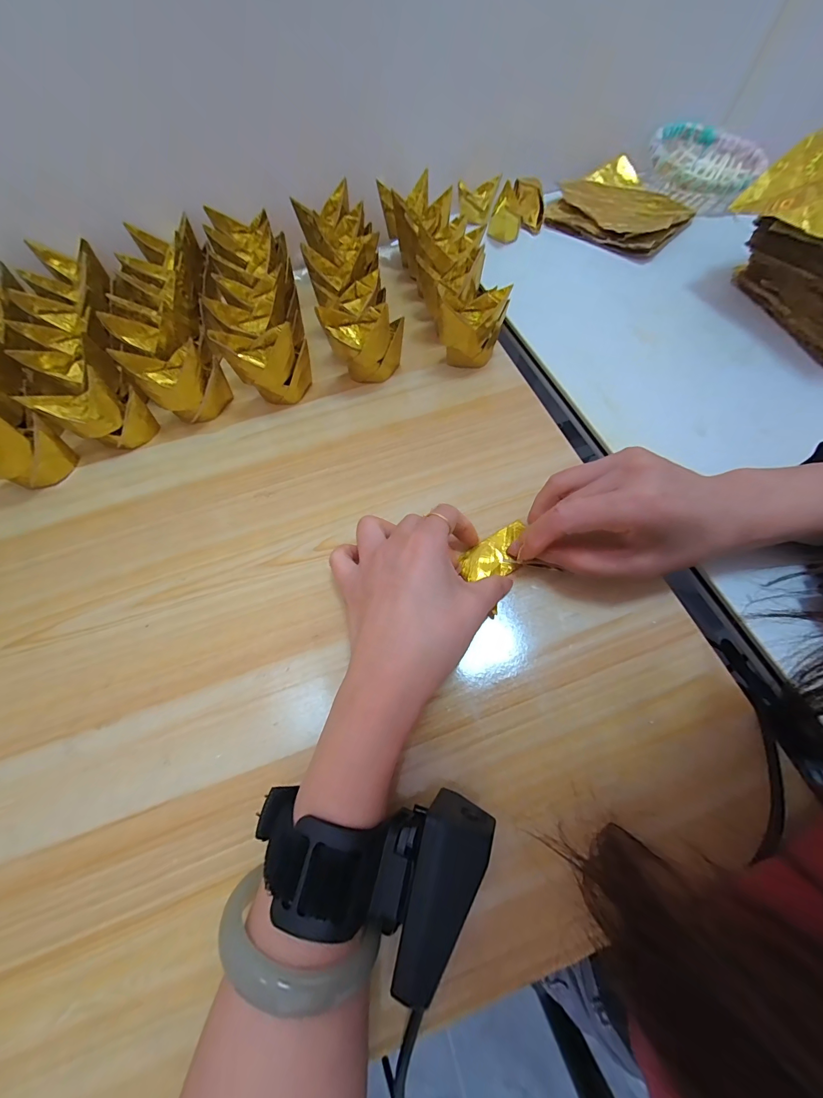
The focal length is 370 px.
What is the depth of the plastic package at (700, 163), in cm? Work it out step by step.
Endpoints: (649, 166), (767, 166)
Physical size ≈ 13.9 cm
Apparent size = 767 − 649 = 118 px
Depth = focal length × physical size ÷ apparent size = 370 × 13.9 ÷ 118 = 43.6 cm
